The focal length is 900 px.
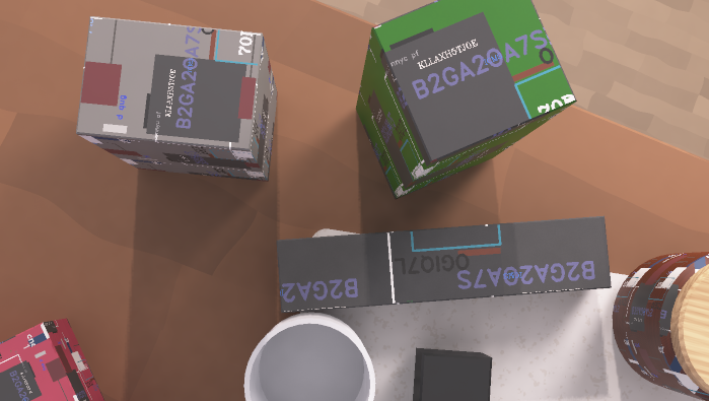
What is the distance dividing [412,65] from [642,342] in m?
0.249

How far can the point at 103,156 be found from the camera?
0.603 meters

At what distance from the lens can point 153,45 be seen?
45.5 cm

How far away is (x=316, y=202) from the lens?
0.606m

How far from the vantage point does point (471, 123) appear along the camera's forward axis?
1.334 ft

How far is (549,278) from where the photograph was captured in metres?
0.564

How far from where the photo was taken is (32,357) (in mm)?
539

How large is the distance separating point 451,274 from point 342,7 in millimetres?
1060

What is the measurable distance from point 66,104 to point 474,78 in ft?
1.042

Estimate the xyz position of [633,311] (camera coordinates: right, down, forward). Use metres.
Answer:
(0.173, 0.069, 0.560)

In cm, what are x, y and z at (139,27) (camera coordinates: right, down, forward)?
(-10.9, -8.8, 45.5)

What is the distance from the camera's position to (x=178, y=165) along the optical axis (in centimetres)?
56.0

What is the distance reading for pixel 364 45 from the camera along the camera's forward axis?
2.020 ft

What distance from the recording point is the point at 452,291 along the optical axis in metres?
0.561

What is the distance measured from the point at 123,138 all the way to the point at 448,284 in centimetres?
22.3

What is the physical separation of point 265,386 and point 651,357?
243mm

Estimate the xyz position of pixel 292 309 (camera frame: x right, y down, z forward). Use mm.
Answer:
(-38, 67, 557)
